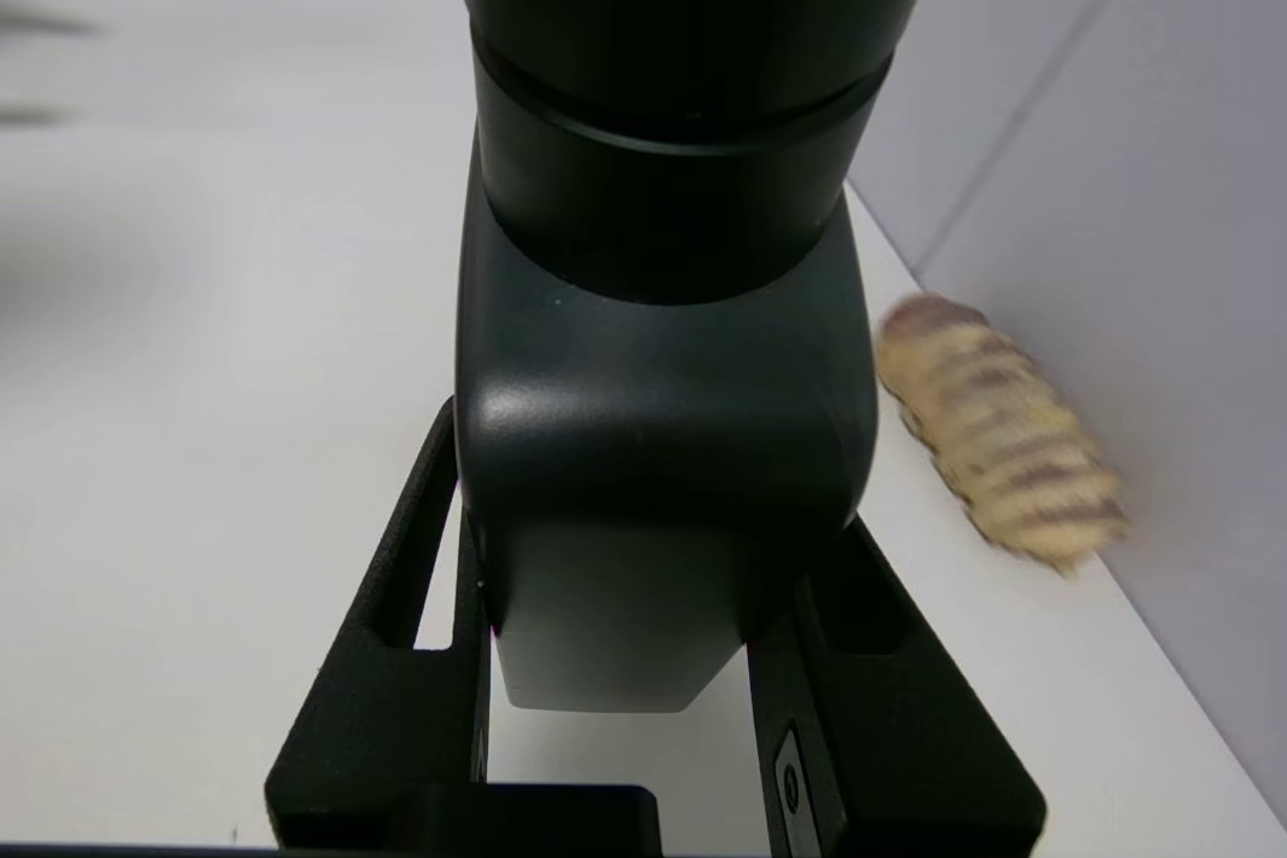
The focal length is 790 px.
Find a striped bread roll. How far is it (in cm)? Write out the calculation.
Position in the image: (1004, 436)
Opposite edges: (899, 302), (1091, 557)
Span in pixels = √((1091 - 899)² + (557 - 302)²) = 319 px
Actual span ≈ 16.2 cm
Distance = focal length × actual span / span in pixels = 790 × 16.2 / 319 = 40.1 cm
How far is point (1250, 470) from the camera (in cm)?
33.8
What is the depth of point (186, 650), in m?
0.290
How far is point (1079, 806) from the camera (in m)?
0.324
